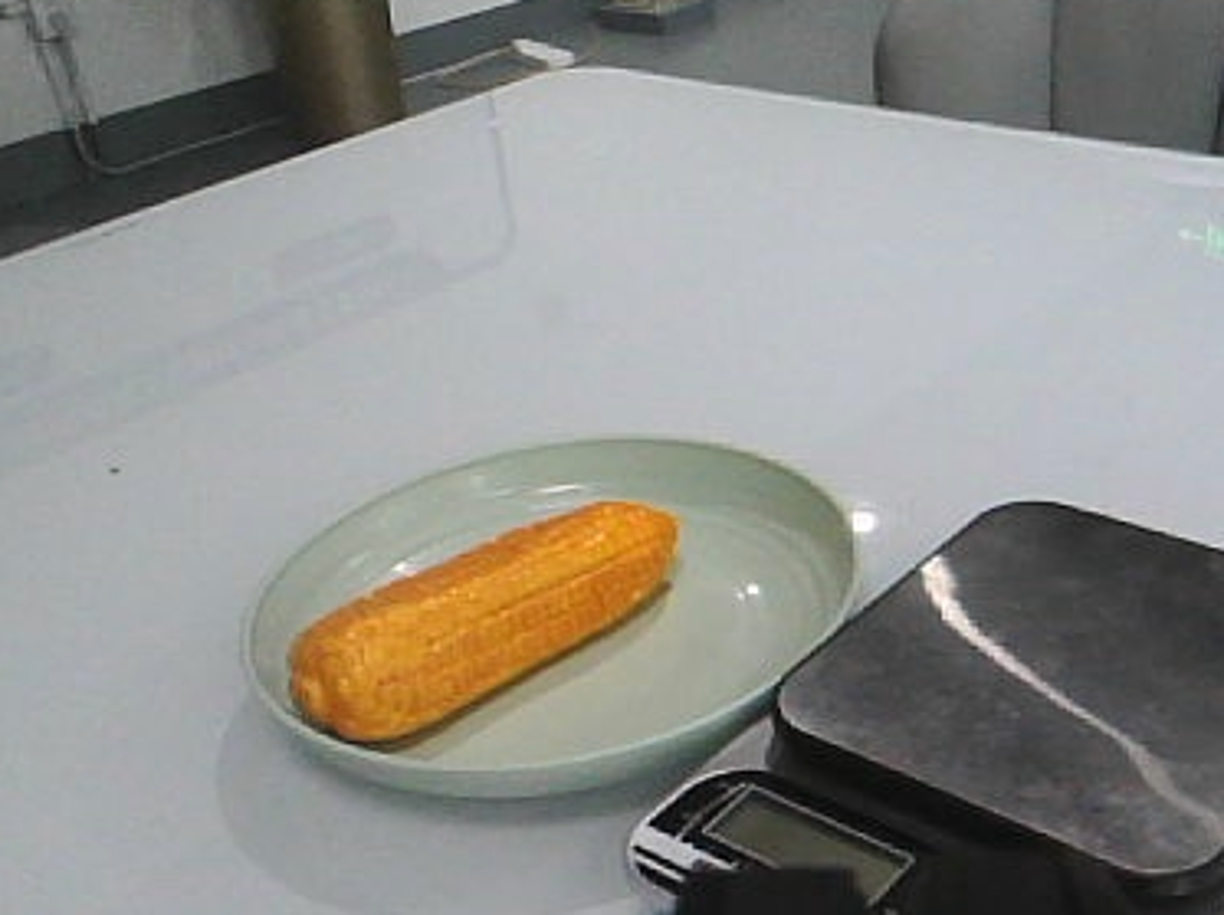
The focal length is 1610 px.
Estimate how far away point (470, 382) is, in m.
0.731
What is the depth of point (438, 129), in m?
1.083
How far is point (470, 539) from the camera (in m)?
0.585
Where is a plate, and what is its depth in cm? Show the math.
Location: (648, 696)
Edge pixels: (252, 679), (854, 558)
Size in the image = sqrt((854 - 252)**2 + (679 - 558)**2) = 614 px
True size ~ 19.1 cm
Depth = focal length * true size / size in the image = 1610 * 19.1 / 614 = 50.1 cm
